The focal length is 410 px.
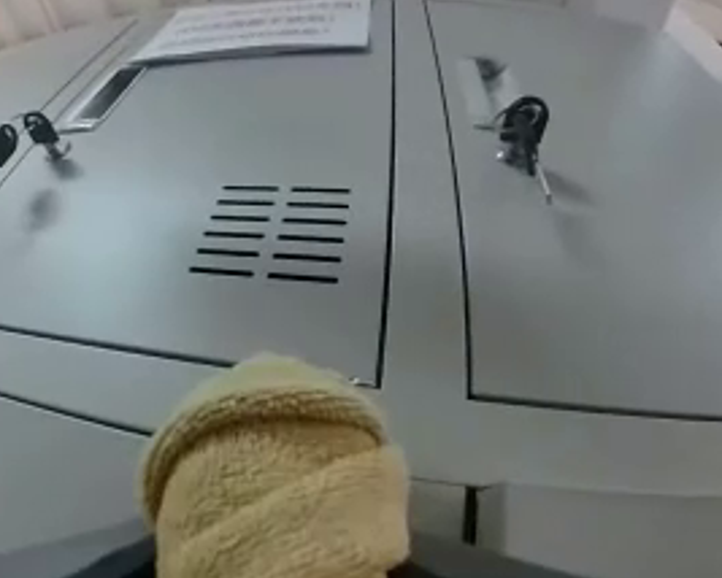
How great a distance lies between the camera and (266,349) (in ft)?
0.482

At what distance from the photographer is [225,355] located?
0.474 ft

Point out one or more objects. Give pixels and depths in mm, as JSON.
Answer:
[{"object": "cloth", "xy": [258, 552], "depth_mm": 65}]

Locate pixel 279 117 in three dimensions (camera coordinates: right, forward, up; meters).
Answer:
(-0.047, 0.244, 0.108)

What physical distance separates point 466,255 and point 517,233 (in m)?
0.030

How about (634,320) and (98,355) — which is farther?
(634,320)

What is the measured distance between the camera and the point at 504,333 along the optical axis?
15.7 centimetres

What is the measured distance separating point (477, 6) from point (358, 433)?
17.65 inches

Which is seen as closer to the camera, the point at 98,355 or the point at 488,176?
the point at 98,355

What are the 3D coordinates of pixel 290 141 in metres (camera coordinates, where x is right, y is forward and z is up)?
(-0.038, 0.227, 0.085)

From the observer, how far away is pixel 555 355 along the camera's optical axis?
152 mm

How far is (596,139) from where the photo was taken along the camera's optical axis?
0.242 meters

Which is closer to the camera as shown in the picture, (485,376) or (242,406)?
(242,406)

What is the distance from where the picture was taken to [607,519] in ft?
0.328

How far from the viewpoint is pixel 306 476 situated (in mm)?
75

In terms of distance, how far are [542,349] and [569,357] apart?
11 mm

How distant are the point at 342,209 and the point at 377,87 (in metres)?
0.123

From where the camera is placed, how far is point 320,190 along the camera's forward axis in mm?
202
